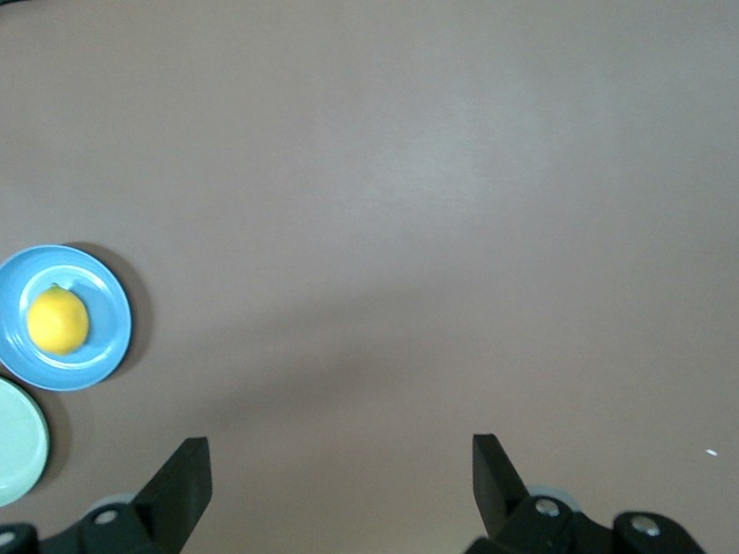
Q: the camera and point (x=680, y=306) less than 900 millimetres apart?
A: yes
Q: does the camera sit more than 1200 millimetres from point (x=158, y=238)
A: no
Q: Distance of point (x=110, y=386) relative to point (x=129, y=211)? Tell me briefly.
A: Roughly 247 millimetres in a straight line.
